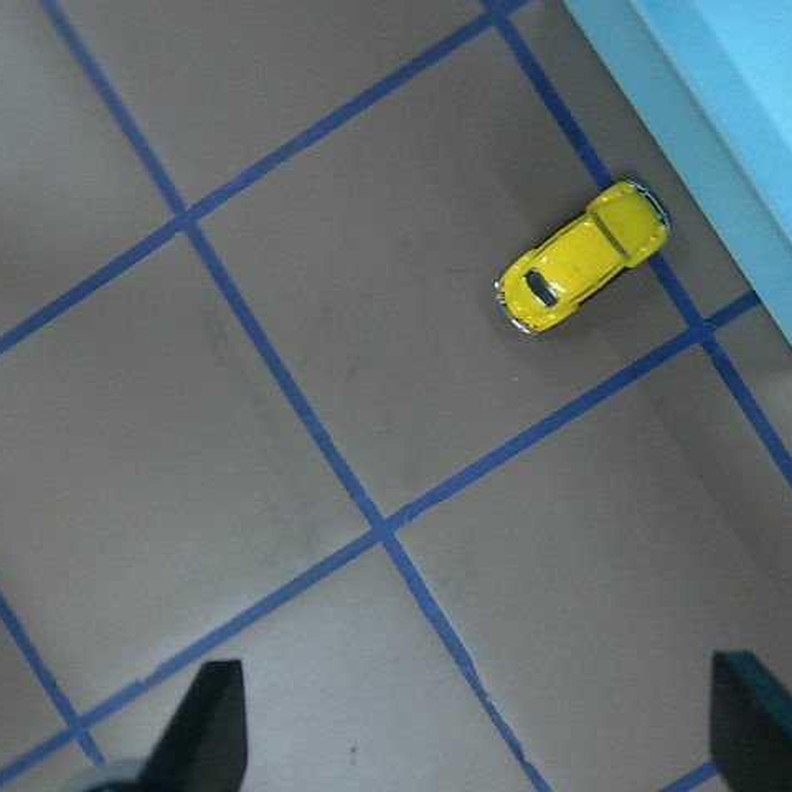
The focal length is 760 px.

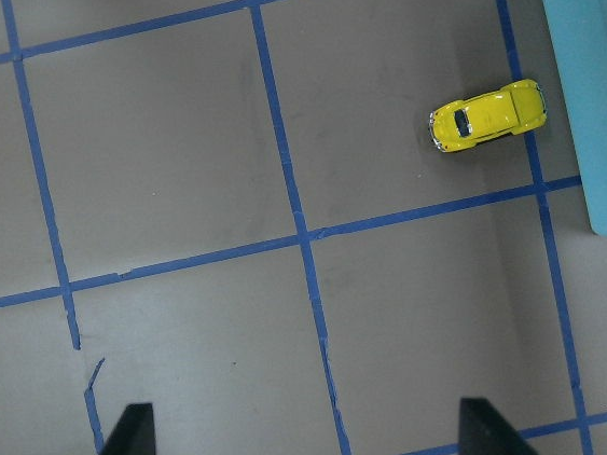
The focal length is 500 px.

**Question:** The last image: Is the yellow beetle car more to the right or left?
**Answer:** right

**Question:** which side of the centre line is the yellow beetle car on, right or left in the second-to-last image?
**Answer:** right

